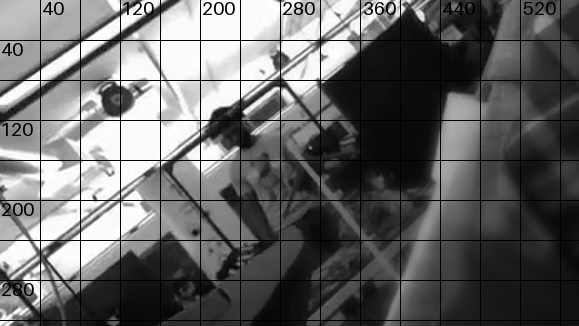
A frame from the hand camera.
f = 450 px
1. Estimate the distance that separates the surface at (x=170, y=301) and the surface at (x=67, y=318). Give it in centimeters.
32
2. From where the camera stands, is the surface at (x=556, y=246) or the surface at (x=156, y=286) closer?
surface at (x=556, y=246)
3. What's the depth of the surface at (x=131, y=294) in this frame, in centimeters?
160
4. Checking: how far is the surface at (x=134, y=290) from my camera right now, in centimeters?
161
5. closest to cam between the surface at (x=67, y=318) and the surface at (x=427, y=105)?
surface at (x=67, y=318)
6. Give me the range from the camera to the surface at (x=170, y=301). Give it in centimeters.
163
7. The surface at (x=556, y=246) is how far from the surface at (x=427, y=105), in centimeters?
296
